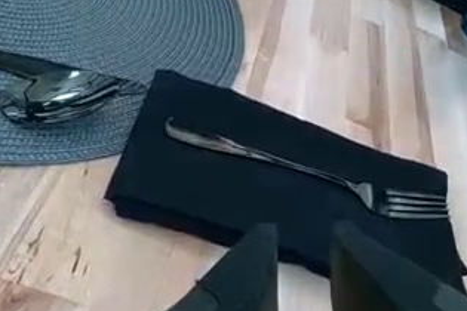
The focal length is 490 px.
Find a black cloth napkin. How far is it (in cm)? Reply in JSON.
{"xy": [193, 190], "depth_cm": 29.0}
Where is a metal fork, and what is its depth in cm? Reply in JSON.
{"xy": [392, 203], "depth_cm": 34.9}
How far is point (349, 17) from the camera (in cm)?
51.7
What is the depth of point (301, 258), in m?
0.292
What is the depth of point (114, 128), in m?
0.303
